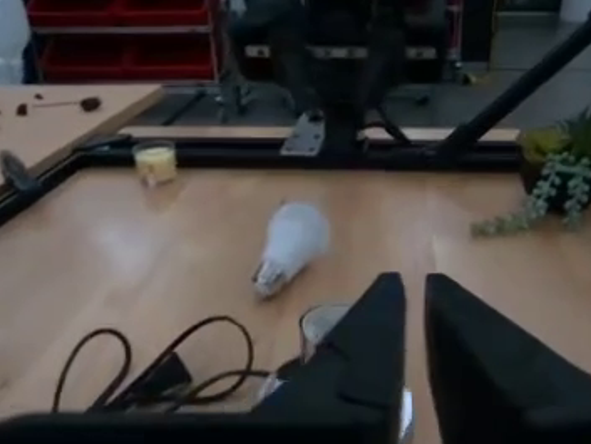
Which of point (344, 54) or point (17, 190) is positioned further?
point (17, 190)

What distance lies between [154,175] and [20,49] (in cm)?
206.9

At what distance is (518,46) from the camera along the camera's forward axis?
3.694 m

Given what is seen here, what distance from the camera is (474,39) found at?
321.2 cm

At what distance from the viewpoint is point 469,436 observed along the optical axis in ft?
0.243

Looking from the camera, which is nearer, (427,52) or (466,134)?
(427,52)

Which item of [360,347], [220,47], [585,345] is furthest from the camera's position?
[220,47]

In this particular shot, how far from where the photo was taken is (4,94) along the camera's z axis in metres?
1.108

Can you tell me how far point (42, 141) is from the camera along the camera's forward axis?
0.855m

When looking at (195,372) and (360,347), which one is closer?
(360,347)

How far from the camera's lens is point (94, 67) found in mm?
3059

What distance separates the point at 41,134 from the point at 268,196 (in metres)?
0.437

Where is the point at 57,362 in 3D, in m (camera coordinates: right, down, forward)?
(-0.173, 0.103, 0.427)

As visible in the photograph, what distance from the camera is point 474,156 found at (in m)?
0.680

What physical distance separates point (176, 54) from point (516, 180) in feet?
9.031

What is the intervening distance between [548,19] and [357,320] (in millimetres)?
4722

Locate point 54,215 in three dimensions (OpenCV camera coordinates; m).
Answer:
(-0.268, -0.008, 0.646)

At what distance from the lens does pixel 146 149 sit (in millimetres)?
742

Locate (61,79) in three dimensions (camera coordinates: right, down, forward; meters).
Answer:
(-1.250, -0.771, 3.063)

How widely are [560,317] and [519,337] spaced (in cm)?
39.5

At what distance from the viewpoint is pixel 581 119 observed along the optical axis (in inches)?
21.50

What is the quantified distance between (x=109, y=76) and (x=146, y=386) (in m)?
2.965

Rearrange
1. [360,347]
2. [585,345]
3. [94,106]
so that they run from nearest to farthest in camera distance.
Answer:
1. [360,347]
2. [585,345]
3. [94,106]
